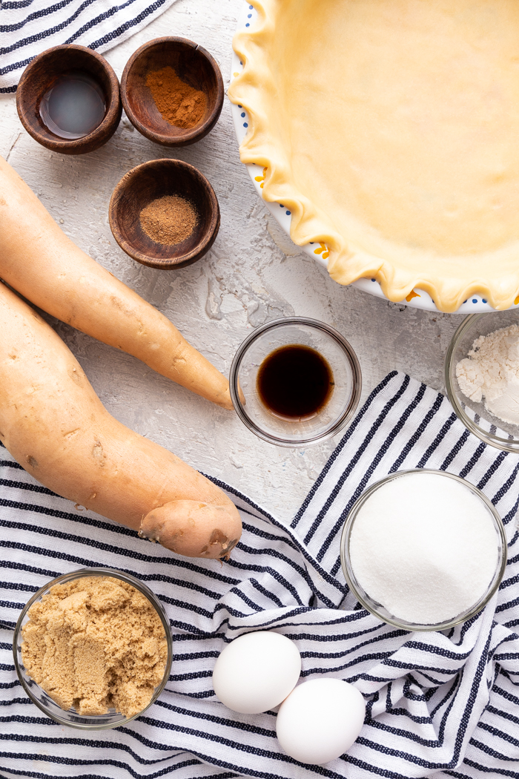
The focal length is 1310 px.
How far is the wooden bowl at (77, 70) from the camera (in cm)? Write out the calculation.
Edge pixels: (71, 43), (71, 154)
Actual size ≈ 6.5 cm
Apparent size = 154 - 43 = 111 px
Distance from the camera = focal length · actual size / apparent size = 1310 · 6.5 / 111 = 76.7 cm
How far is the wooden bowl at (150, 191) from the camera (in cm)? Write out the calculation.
Edge pixels: (108, 214), (220, 214)
Actual size ≈ 6.5 cm
Apparent size = 220 - 108 = 112 px
Distance from the camera = focal length · actual size / apparent size = 1310 · 6.5 / 112 = 76.0 cm
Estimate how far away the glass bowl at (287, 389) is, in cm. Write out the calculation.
Edge pixels: (228, 381), (361, 381)
Actual size ≈ 8.0 cm
Apparent size = 361 - 228 = 133 px
Distance from the camera = focal length · actual size / apparent size = 1310 · 8.0 / 133 = 78.8 cm
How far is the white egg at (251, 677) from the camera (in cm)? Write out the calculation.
Edge pixels: (213, 671), (300, 671)
Actual size ≈ 5.0 cm
Apparent size = 300 - 213 = 87 px
Distance from the camera = focal length · actual size / apparent size = 1310 · 5.0 / 87 = 75.3 cm
